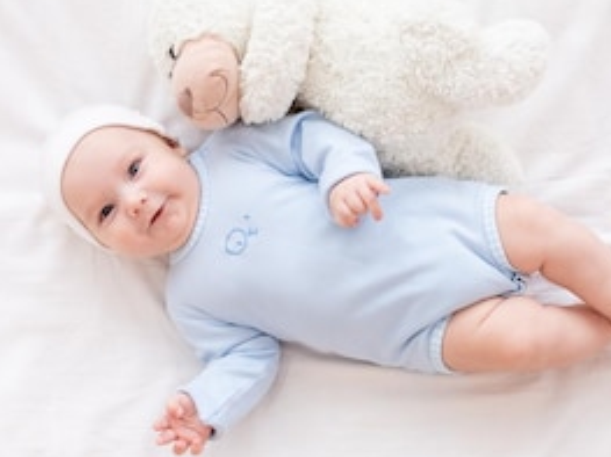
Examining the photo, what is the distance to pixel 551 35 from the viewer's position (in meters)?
1.30

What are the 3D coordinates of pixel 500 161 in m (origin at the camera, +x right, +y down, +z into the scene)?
(0.20, -0.07, 1.25)

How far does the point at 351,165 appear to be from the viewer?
3.83ft

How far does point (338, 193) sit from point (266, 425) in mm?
273

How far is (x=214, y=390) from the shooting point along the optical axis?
122cm

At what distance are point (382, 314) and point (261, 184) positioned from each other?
0.18m

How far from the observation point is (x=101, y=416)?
1291mm

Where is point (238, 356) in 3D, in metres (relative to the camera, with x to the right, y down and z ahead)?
(-0.07, 0.13, 1.24)

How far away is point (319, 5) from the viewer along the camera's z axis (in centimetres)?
122

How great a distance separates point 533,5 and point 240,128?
338 mm

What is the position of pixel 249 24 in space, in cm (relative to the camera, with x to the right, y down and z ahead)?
(-5, -20, 120)

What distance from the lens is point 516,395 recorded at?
1257 millimetres

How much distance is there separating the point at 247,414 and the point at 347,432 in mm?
104

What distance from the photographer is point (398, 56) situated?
3.87ft

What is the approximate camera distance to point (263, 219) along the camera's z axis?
1.23 metres

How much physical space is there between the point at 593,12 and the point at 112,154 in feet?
1.72

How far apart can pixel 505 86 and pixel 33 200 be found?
0.51m

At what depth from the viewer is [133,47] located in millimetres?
1329
